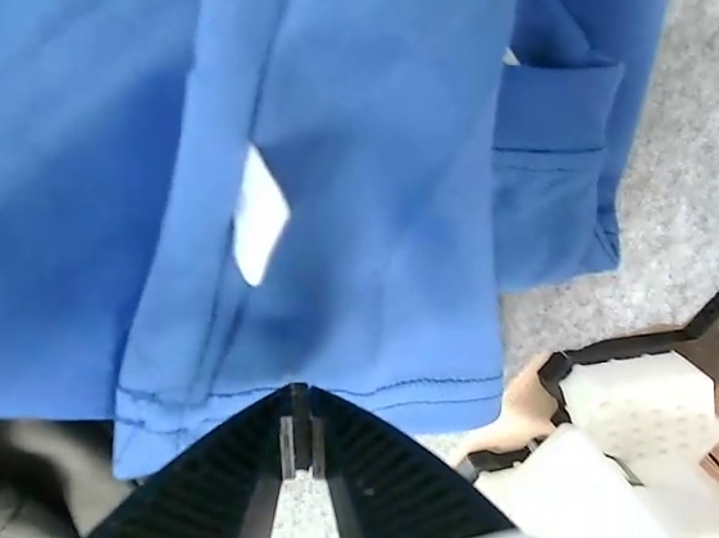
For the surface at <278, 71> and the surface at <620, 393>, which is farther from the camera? The surface at <620, 393>.
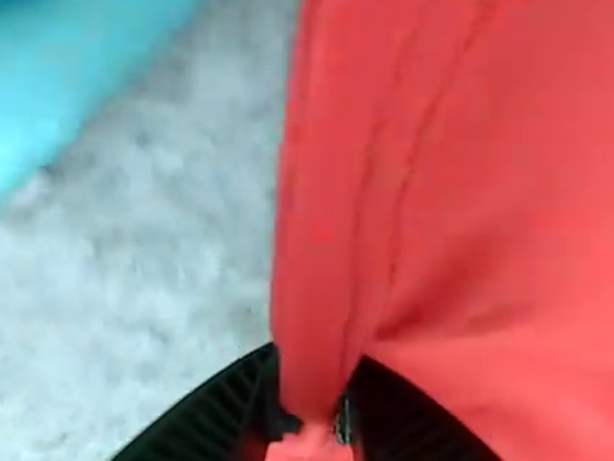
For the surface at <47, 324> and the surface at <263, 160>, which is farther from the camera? The surface at <47, 324>.
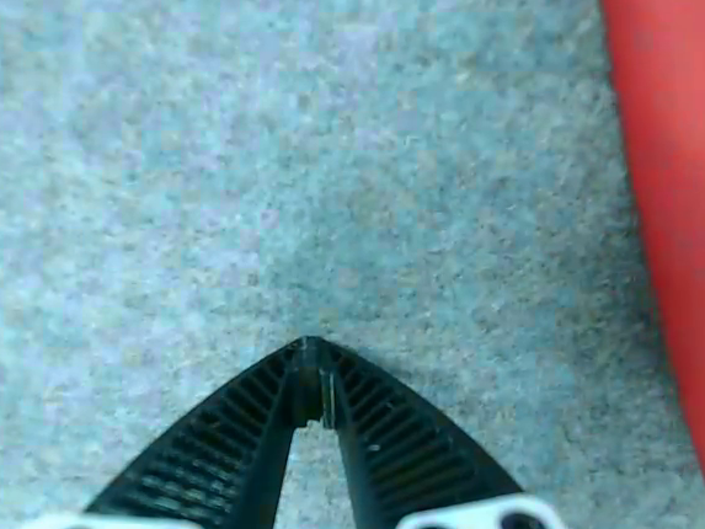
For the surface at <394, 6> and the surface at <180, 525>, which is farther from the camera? The surface at <394, 6>.
